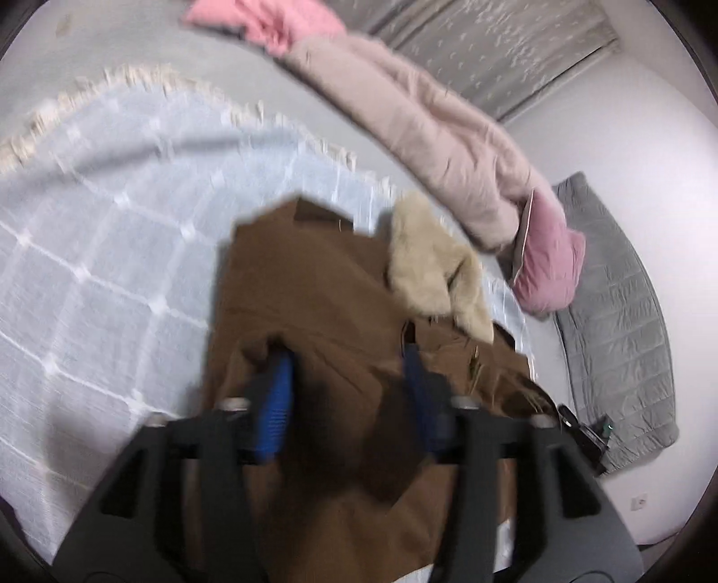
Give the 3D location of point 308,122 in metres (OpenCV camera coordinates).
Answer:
(-0.068, -0.273, 0.395)

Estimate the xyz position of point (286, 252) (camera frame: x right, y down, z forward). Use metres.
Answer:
(-0.045, -0.025, 0.194)

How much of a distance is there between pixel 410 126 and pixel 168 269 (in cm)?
57.9

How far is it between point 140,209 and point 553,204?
3.383 ft

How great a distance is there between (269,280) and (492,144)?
749 millimetres

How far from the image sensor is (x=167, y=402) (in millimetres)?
140

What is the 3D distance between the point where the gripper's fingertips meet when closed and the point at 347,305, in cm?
9.2

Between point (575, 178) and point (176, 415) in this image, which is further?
point (575, 178)

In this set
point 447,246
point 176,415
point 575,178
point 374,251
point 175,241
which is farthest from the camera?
point 575,178

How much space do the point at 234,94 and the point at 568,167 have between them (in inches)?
81.46

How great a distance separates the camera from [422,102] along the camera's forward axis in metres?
0.612

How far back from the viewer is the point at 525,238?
0.689 metres

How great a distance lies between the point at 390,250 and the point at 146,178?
0.897ft

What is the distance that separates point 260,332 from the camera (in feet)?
0.547

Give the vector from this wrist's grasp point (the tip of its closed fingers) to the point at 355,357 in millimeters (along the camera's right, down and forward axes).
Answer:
(4, 15, 64)

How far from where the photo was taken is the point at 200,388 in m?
0.159

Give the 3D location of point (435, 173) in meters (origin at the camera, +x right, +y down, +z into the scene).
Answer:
(0.197, -0.267, 0.586)

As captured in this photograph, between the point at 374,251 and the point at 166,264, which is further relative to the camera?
the point at 374,251

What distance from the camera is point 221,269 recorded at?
8.12 inches

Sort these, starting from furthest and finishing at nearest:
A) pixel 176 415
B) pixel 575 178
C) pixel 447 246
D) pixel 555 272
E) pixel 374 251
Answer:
1. pixel 575 178
2. pixel 555 272
3. pixel 447 246
4. pixel 374 251
5. pixel 176 415

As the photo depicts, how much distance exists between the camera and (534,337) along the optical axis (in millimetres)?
786

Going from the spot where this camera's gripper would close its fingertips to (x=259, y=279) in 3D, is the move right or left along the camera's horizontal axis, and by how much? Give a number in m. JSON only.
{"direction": "left", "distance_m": 0.060}

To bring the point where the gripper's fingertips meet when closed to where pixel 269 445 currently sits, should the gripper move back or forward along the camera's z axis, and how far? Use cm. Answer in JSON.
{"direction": "back", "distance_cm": 6.6}

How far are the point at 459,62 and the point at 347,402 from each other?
213.8cm

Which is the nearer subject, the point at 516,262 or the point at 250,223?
the point at 250,223

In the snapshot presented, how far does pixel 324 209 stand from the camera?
267 mm

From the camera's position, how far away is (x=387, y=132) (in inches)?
21.01
